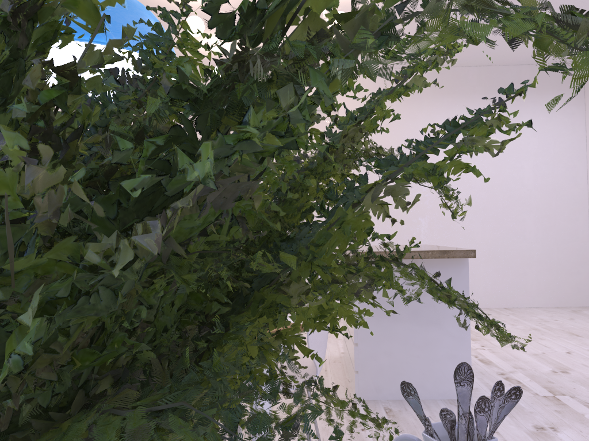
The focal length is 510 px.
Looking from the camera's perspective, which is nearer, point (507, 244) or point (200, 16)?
point (200, 16)

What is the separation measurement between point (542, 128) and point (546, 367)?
11.9 ft

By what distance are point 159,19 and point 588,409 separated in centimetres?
444

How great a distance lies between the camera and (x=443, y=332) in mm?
2867

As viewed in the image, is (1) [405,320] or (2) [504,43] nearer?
(1) [405,320]

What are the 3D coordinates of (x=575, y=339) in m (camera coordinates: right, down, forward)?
(2.39, 1.01, 4.33)

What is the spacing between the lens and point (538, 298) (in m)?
6.09

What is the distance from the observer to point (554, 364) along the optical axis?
3548mm

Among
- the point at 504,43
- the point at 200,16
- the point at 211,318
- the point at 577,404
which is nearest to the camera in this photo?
the point at 211,318

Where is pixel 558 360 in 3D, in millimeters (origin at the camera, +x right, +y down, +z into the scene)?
(1892, 1003, 3652)

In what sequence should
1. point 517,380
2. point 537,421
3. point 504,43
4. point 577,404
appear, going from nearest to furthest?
point 537,421, point 577,404, point 517,380, point 504,43

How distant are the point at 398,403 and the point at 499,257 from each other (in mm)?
3850

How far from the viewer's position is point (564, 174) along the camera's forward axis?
20.1 ft

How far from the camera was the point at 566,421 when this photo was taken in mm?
2505

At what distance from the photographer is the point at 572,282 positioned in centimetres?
609

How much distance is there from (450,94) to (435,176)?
6.45 m

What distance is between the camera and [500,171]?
6143mm

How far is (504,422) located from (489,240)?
3934mm

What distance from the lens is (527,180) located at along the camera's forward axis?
6.13 metres

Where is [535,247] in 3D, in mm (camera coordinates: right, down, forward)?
(2890, 327, 6109)

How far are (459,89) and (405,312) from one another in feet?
13.6

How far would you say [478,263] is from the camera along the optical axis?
6125mm

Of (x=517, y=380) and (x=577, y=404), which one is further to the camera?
(x=517, y=380)
